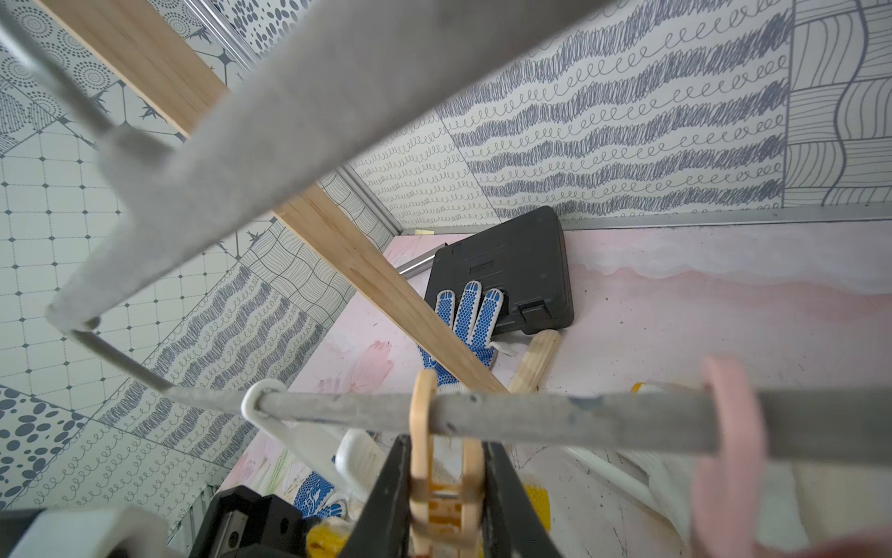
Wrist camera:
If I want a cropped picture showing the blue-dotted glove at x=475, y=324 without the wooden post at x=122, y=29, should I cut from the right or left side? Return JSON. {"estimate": "left"}
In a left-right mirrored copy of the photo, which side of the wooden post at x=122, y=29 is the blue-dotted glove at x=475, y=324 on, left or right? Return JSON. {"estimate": "left"}
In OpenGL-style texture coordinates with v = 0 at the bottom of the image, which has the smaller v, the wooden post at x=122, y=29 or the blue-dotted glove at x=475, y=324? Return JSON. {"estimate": "the blue-dotted glove"}
